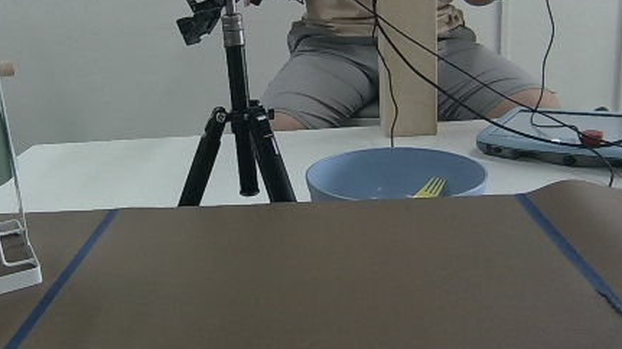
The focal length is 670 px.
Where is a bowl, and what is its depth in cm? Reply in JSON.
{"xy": [371, 173], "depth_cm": 82.9}
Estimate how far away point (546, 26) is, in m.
2.432
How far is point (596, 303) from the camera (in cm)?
44.2
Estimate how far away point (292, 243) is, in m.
0.577
